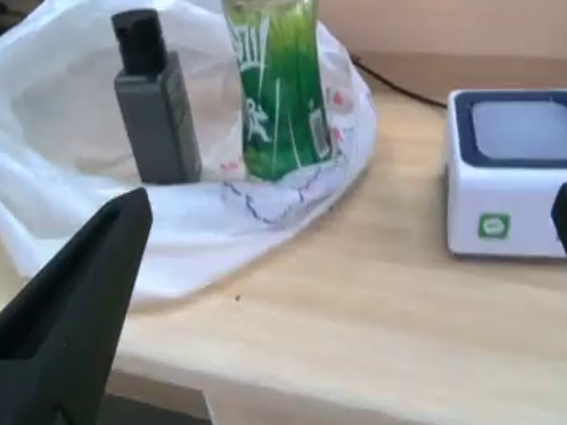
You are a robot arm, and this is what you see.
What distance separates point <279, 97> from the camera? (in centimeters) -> The depth is 36.4 cm.
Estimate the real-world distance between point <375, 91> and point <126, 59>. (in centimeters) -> My estimate is 27.8 cm.
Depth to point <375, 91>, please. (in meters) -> 0.555 m from the camera.
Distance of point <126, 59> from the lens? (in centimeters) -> The depth is 36.9 cm.
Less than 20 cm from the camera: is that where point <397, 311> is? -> no
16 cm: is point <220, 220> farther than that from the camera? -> yes
